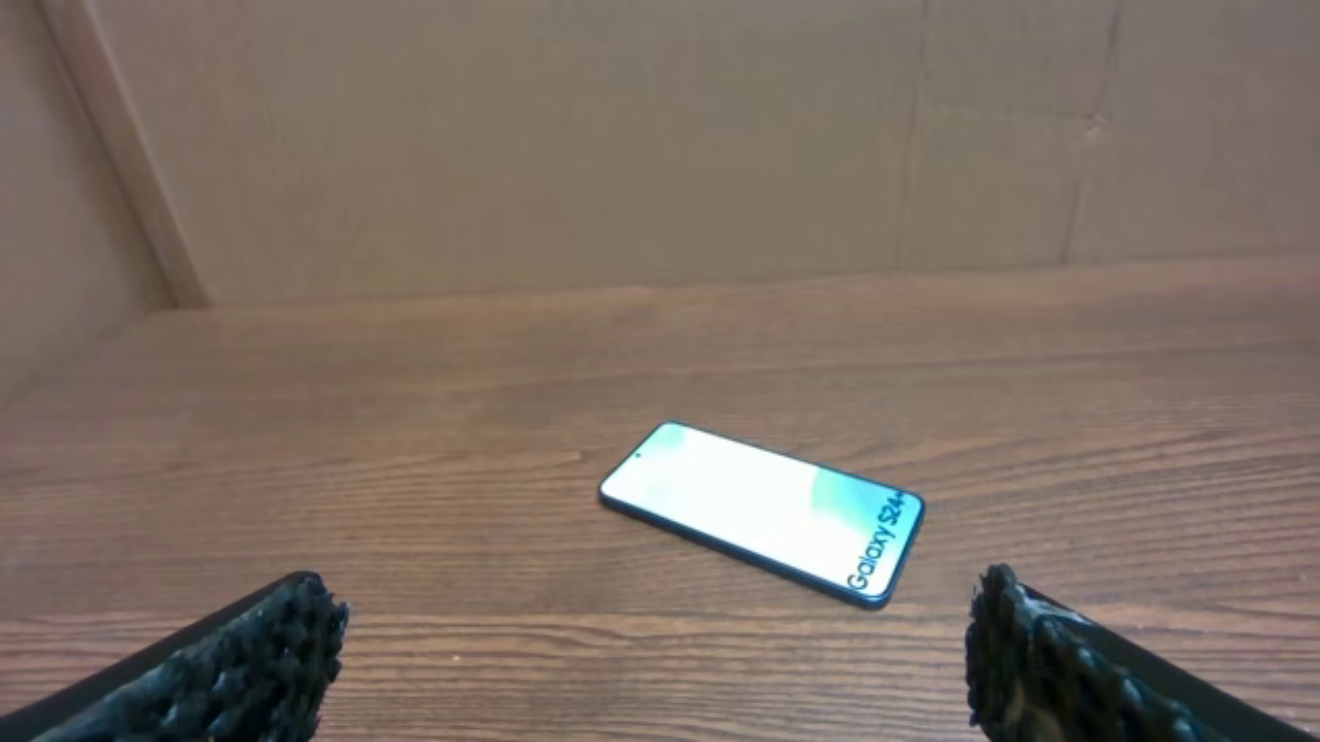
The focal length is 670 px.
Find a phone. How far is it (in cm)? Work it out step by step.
Position in the image: (795, 516)
Edge pixels: (635, 450), (905, 557)
Size in the image = √((905 - 635)² + (557 - 450)²) = 290 px
Physical size ≈ 15.6 cm
Distance from the camera = focal length × physical size / size in the image = 670 × 15.6 / 290 = 36.0 cm
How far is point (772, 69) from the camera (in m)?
0.533
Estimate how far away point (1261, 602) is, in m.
0.279
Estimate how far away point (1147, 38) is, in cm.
50.8
